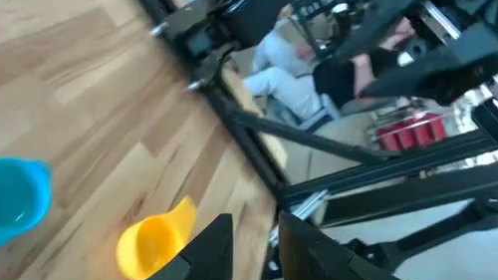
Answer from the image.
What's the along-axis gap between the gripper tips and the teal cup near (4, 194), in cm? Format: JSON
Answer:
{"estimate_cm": 14.0}
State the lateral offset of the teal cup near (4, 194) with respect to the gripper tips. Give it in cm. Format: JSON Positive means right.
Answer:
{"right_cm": -19.3}
